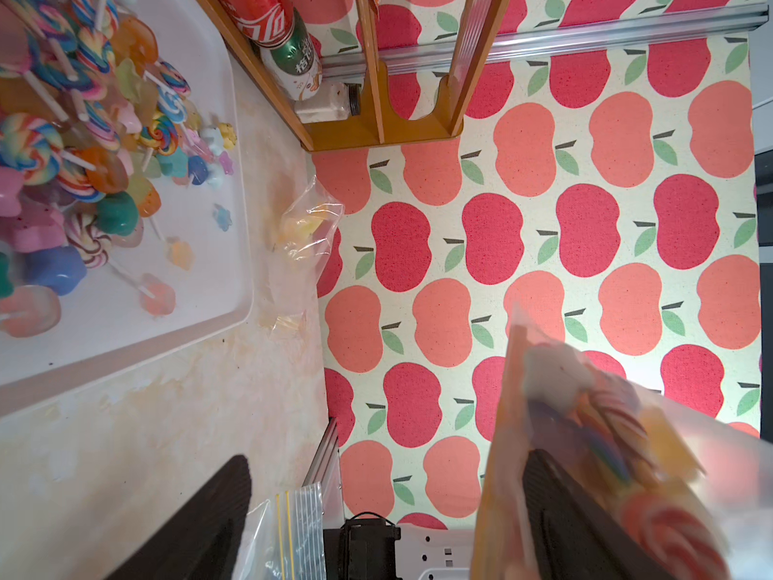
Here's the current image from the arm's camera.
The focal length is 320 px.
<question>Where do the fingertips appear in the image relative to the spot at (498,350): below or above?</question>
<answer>Below</answer>
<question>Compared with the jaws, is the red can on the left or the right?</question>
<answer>Left</answer>
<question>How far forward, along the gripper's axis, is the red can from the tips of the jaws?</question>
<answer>About 319mm</answer>
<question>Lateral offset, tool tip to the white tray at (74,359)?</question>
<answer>Left: 159mm</answer>
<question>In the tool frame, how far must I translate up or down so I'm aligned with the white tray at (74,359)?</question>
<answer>Down: 20mm</answer>
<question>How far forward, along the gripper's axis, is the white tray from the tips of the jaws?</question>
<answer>About 71mm</answer>
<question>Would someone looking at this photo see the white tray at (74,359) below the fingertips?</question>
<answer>No</answer>
